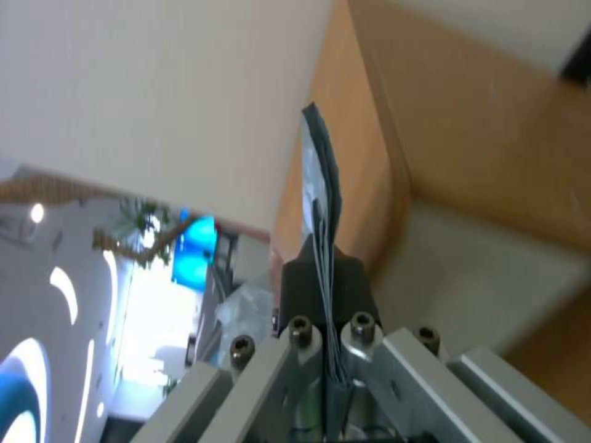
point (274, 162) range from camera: 59.7 cm
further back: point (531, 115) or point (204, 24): point (204, 24)
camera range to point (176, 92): 51.7 cm
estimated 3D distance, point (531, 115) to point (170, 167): 57.5 cm
